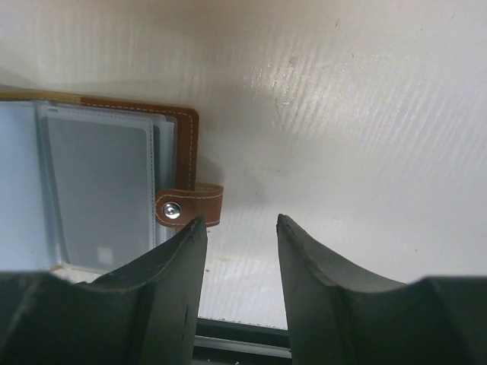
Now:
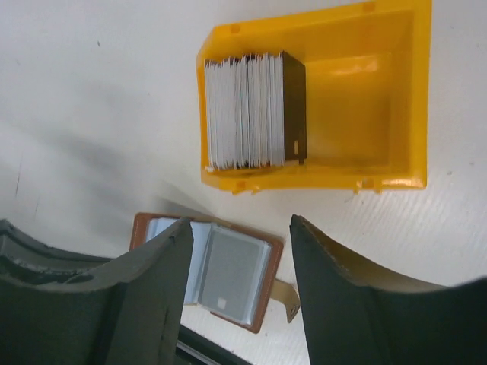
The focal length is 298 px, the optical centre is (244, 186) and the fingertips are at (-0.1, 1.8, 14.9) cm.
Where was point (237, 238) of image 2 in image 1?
[96, 122]
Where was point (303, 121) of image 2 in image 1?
out of view
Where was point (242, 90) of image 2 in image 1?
out of view
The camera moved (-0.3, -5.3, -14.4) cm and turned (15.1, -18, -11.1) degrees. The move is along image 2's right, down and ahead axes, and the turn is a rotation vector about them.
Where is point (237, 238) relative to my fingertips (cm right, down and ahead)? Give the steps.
Same point in image 1: (96, 122)
Lens distortion: small
Corrected for the turn = (96, 122) rotated by (-15.1, 18, 11.1) degrees = (208, 188)
Shift in y = 188 - 238 = -50 px
Pixels from centre = 188 - 186 = 2 px
Depth = (focal length * move down - pixels from centre * move ahead) / shift = (298 * (-5.3) - 2 * (-14.4)) / (-50) = (-1579.4 - (-28.8)) / (-50) = -1550.6 / (-50) = 31.0 cm
Right of the camera = (x - centre x) * depth / focal length = (237 - 244) * 31.0 / 298 = -0.7 cm
Down from the camera = (y - centre y) * depth / focal length = (238 - 186) * 31.0 / 298 = 5.4 cm
From the fingertips = (right, down, depth) - fingertips = (-0.7, 5.4, 31.0) - (-0.1, 1.8, 14.9) = (-0.6, 3.6, 16.1) cm
Is that point where the fingertips would close? no
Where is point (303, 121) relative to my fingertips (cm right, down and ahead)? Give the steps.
Same point in image 1: out of view, so can't triangulate
Estimated depth ~ 26.6 cm
Right of the camera = (x - centre x) * depth / focal length = (303 - 244) * 26.6 / 298 = 5.3 cm
Down from the camera = (y - centre y) * depth / focal length = (121 - 186) * 26.6 / 298 = -5.8 cm
From the fingertips = (right, down, depth) - fingertips = (5.3, -5.8, 26.6) - (-0.1, 1.8, 14.9) = (5.4, -7.6, 11.7) cm
Is that point where the fingertips would close? no
